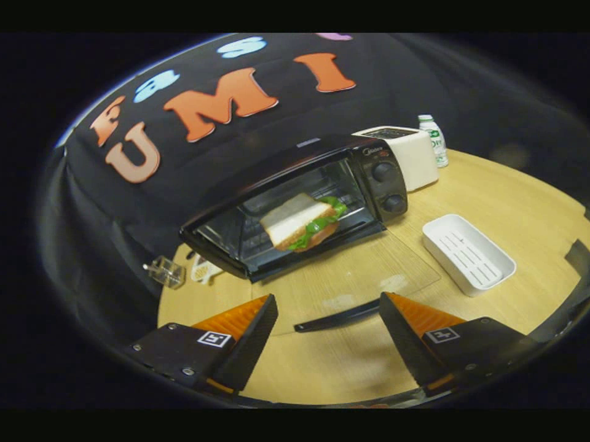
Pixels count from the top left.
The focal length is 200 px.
pixel (436, 275) depth: 22.8 centimeters
dist the small bottle located at (435, 141) to pixel (361, 345): 53.7 centimeters
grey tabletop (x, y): No grey tabletop in view
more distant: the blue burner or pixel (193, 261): Not in the image
white tray (x, y): (468, 255)
range to the white toaster: 34.2 centimeters
